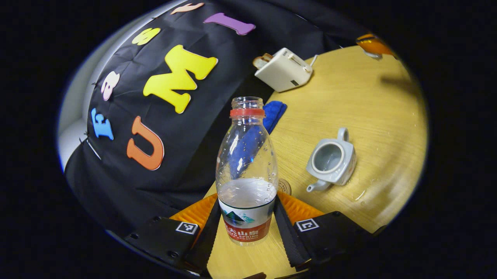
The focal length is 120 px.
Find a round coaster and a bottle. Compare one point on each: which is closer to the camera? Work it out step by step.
Round coaster: at (284, 184), depth ~ 21.3 cm
Bottle: at (245, 164), depth ~ 9.3 cm
Depths: 9.3 < 21.3
Closer: bottle
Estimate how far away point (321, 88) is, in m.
0.28
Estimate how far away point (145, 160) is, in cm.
52.1
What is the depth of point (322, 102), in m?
0.25
